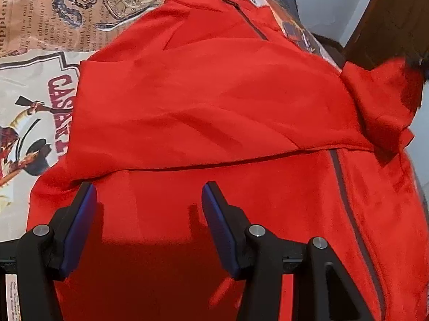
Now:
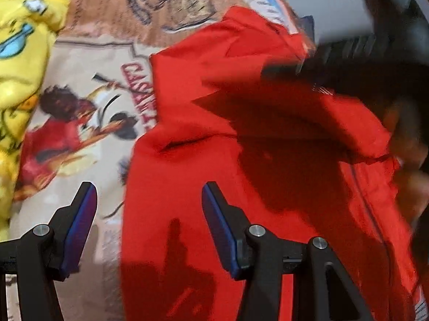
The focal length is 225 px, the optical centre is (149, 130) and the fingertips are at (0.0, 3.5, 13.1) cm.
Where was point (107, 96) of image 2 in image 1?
[28, 122]
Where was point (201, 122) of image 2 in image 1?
[113, 149]
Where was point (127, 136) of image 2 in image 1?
[37, 171]
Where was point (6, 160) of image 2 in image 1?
out of view
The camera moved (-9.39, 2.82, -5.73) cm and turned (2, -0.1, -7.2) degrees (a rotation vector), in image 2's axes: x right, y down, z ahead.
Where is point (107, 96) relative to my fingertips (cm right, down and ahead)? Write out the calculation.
Same point in image 1: (28, 122)
Lens distortion: too large to triangulate
Depth: about 32.1 cm
Right of the camera = (x - centre x) * depth / focal length = (107 - 149) * 32.1 / 225 = -6.0 cm
Down from the camera = (y - centre y) * depth / focal length = (96 - 130) * 32.1 / 225 = -4.9 cm
From the fingertips = (right, down, depth) - fingertips = (-6.0, -4.9, 32.1) - (0.0, 3.5, 13.1) = (-6.0, -8.4, 19.0) cm
Would closing now pinch that exact spot? no
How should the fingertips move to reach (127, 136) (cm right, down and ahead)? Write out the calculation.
Same point in image 1: (37, 171)
Lens distortion: too large to triangulate
Depth: about 27.1 cm
Right of the camera = (x - centre x) * depth / focal length = (127 - 149) * 27.1 / 225 = -2.6 cm
Down from the camera = (y - centre y) * depth / focal length = (136 - 130) * 27.1 / 225 = 0.7 cm
From the fingertips = (right, down, depth) - fingertips = (-2.6, 0.7, 27.1) - (0.0, 3.5, 13.1) = (-2.6, -2.8, 14.0) cm
Would closing now pinch that exact spot? no
